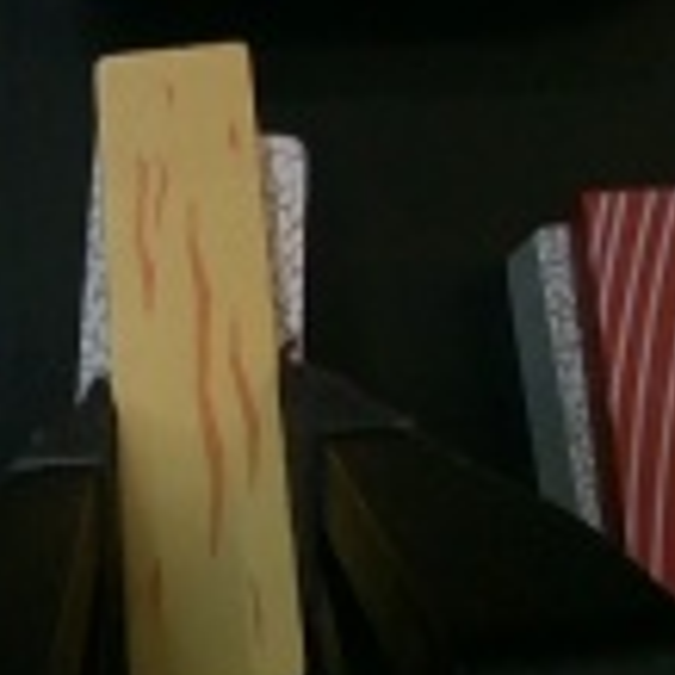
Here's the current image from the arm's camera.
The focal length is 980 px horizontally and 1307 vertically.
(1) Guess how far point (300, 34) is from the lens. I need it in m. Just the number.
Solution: 0.244
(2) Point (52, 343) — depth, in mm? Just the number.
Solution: 218
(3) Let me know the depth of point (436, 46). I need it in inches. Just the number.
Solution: 9.9
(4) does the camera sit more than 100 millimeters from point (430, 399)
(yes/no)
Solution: Yes.
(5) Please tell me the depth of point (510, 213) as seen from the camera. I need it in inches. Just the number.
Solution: 9.8
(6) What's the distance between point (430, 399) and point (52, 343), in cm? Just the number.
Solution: 8.9
